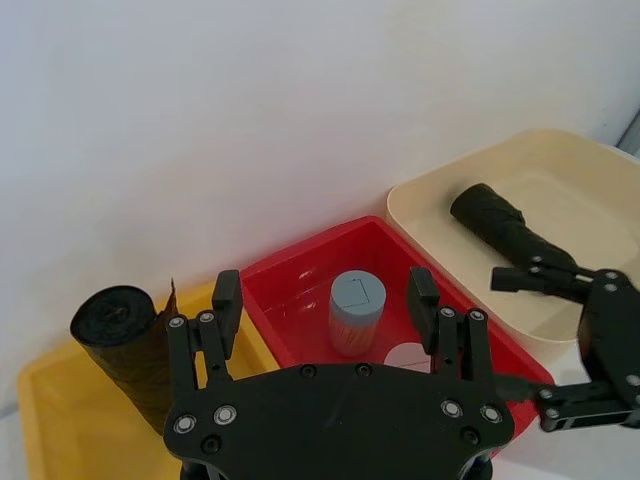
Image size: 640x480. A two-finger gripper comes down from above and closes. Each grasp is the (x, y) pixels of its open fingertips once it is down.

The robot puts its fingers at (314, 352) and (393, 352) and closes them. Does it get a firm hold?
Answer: No

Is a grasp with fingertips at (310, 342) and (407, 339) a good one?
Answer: No

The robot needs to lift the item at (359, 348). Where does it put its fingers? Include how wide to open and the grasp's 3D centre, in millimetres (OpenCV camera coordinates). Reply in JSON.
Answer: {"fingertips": [[319, 304], [392, 316]], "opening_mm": 71, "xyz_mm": [33, 64, 381]}

